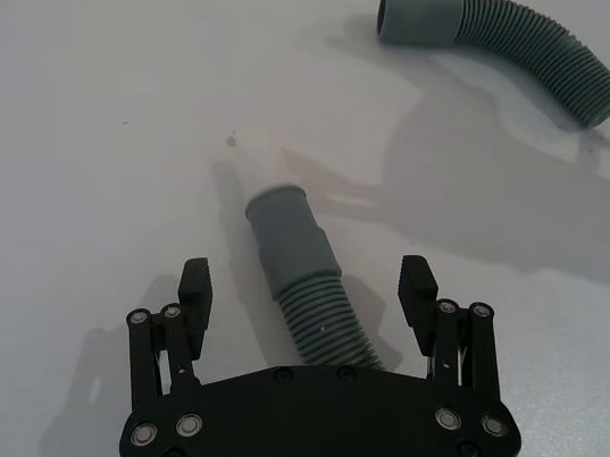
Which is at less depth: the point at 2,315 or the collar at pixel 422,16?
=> the point at 2,315
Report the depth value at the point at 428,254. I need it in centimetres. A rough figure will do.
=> approx. 19 cm
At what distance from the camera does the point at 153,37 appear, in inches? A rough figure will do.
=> approx. 9 in
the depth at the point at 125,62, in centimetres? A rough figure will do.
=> approx. 22 cm
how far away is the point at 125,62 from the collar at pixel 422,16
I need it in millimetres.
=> approx. 155 mm
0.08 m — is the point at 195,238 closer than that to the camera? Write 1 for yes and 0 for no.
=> 0
